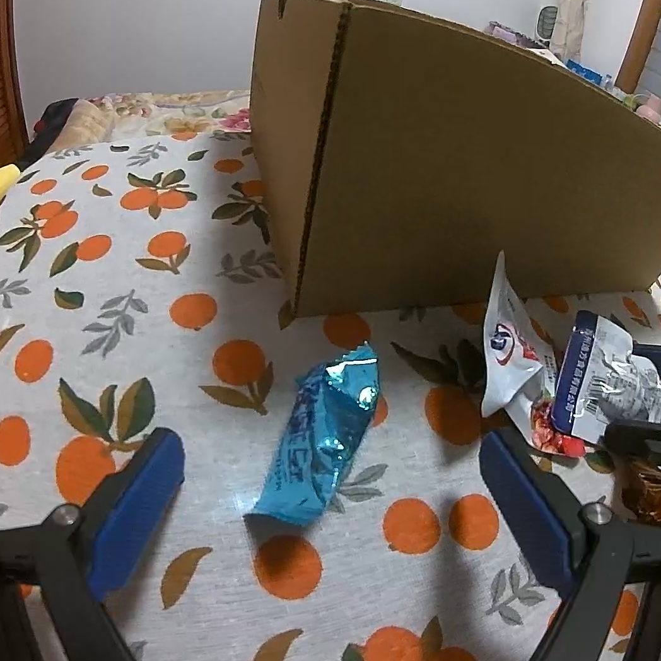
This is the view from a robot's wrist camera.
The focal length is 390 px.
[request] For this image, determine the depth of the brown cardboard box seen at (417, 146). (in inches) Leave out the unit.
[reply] 4.3
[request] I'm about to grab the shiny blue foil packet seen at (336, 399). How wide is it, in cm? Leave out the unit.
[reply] 2.2
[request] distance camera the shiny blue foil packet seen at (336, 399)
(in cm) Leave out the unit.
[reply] 11.5
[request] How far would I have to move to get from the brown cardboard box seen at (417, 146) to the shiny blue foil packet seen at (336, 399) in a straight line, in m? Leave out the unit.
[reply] 0.082
